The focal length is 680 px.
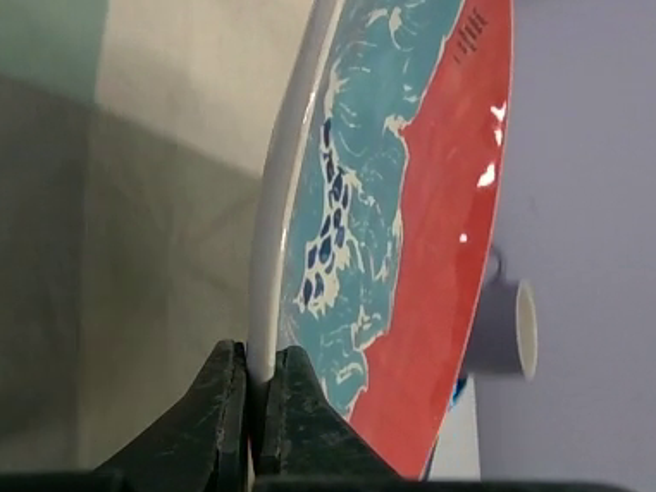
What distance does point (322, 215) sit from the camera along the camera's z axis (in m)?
0.18

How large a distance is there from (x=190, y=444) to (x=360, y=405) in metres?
0.12

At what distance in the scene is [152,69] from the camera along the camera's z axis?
32.5 centimetres

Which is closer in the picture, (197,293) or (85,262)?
(85,262)

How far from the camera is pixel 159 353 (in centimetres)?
30.6

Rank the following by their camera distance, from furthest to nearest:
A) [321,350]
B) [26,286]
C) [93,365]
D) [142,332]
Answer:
[142,332] → [93,365] → [26,286] → [321,350]

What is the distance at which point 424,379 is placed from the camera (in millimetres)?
238

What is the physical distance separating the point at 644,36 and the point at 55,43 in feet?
2.42

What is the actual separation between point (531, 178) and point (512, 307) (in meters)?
0.33

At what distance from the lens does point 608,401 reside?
0.78m

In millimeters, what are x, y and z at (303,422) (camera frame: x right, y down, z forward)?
(-3, 25, 94)

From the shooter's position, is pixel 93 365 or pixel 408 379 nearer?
pixel 408 379

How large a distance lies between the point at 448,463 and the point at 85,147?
20.84 inches

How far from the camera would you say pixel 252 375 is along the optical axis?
0.382 feet

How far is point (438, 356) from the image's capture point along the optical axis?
0.25 meters

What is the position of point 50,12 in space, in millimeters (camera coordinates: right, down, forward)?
(-113, -95, 272)

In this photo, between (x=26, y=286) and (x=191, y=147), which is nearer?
(x=26, y=286)

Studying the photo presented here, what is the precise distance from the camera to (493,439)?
82.8 cm

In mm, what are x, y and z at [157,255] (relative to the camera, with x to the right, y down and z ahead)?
(-80, 5, 312)

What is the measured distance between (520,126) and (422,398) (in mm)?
689

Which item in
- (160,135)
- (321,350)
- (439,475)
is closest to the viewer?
(321,350)

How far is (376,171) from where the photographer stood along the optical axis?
20.1 centimetres

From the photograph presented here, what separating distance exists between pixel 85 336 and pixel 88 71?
11.3cm
